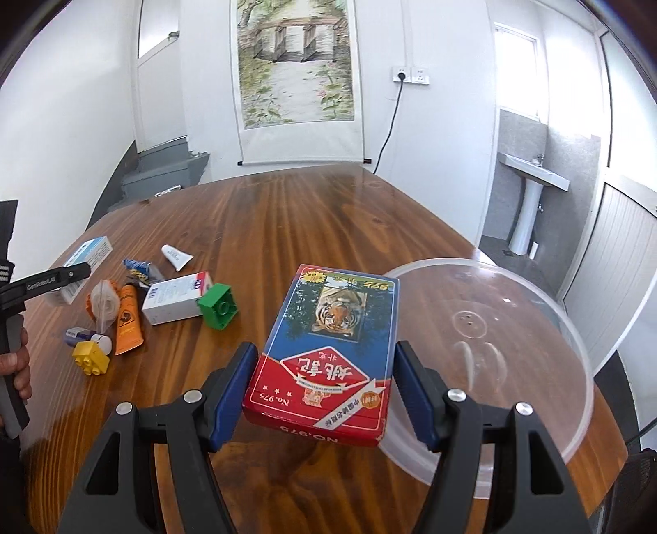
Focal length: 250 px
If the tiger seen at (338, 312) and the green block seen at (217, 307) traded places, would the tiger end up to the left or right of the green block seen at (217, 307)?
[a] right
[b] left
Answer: b
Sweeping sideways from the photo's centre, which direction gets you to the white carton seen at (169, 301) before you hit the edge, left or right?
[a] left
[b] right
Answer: a
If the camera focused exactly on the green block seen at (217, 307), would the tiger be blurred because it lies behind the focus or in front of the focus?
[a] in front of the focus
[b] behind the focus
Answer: a
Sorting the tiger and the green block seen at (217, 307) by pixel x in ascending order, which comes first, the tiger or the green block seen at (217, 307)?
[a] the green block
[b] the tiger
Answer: a
